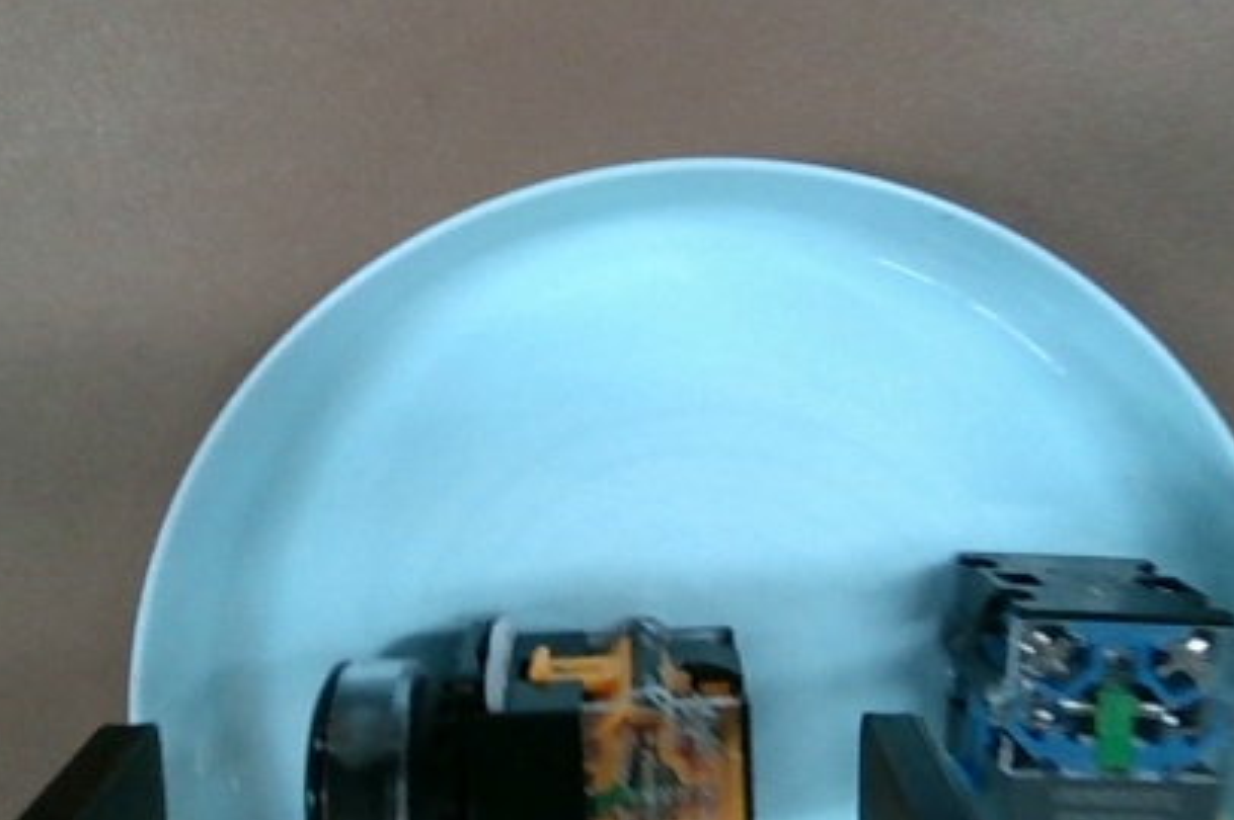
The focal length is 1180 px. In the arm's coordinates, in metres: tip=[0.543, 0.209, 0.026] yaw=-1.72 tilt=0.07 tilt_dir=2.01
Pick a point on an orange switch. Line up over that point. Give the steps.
Orange switch: at (539, 763)
Going straight down, the gripper lands at: (528, 704)
Offset right in the image ≈ 0.002 m
Offset up in the image ≈ -0.008 m
Image right, in the arm's axes = (cos(yaw), sin(yaw)) = (cos(-1.72), sin(-1.72)) = (-0.149, -0.989)
Image up, in the arm's axes = (-sin(yaw), cos(yaw)) = (0.989, -0.149)
Move = offset right * image right + offset up * image up = 0.002 * (-0.149, -0.989) + (-0.008) * (0.989, -0.149) = (-0.008, -0.001) m
Target = tip + move = (0.543, 0.209) + (-0.008, -0.001) = (0.535, 0.208) m
Distance to move = sqrt((-0.008)^2 + (-0.001)^2) = 0.008 m
Already lined up (within 0.02 m)? 0.008 < 0.02, so yes
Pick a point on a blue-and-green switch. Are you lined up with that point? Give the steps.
Blue-and-green switch: at (1089, 709)
Going straight down, the gripper lands at: (528, 704)
Offset right in the image ≈ 0.082 m
Offset up in the image ≈ 0.000 m
Image right, in the arm's axes = (cos(yaw), sin(yaw)) = (cos(-1.72), sin(-1.72)) = (-0.149, -0.989)
Image up, in the arm's axes = (-sin(yaw), cos(yaw)) = (0.989, -0.149)
Move = offset right * image right + offset up * image up = 0.082 * (-0.149, -0.989) + 0.000 * (0.989, -0.149) = (-0.012, -0.081) m
Target = tip + move = (0.543, 0.209) + (-0.012, -0.081) = (0.531, 0.128) m
Distance to move = sqrt((-0.012)^2 + (-0.081)^2) = 0.082 m
Lined up (within 0.02 m)? 0.082 >= 0.02, so no
